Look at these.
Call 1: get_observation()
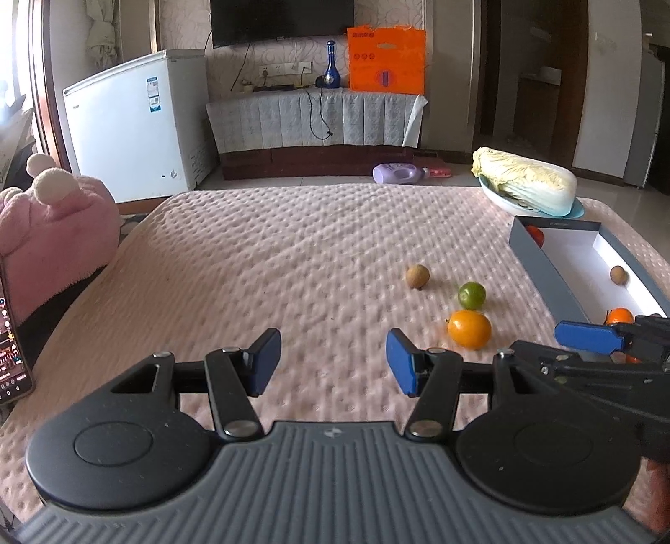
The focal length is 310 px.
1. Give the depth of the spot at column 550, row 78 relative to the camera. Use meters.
2.07 m.
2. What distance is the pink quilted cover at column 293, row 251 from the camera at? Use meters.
0.37 m.
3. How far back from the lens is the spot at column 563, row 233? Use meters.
0.36 m.
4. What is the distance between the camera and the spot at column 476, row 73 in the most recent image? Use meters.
1.68 m.
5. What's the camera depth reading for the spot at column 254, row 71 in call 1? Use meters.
1.76 m.
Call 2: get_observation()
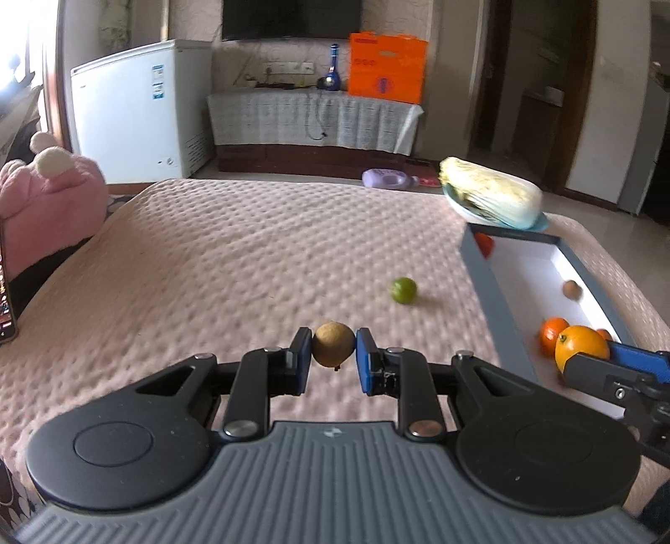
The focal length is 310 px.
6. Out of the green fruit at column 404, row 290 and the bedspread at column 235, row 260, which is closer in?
The green fruit.
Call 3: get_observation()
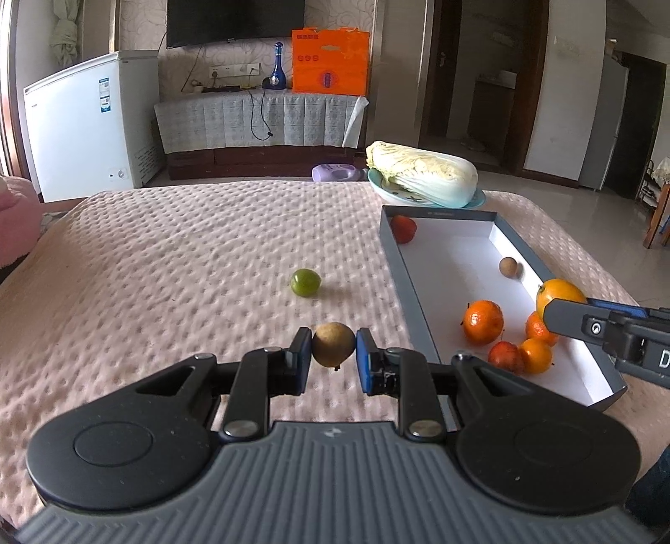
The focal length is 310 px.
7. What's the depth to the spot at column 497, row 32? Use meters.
2.41 m.
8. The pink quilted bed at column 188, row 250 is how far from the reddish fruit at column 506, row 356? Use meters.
0.36 m.
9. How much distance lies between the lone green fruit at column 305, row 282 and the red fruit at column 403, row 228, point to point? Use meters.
0.15 m.
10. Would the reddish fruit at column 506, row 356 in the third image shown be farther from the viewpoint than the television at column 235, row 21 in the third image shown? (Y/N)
N.
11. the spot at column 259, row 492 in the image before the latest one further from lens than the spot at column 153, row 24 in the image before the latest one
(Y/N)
N.
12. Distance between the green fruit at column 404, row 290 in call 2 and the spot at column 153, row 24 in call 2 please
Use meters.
2.55 m.
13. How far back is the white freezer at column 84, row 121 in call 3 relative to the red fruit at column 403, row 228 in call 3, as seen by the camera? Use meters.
0.81 m.
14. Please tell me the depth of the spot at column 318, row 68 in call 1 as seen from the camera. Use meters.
1.75 m.
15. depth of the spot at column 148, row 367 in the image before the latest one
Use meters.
0.23 m.
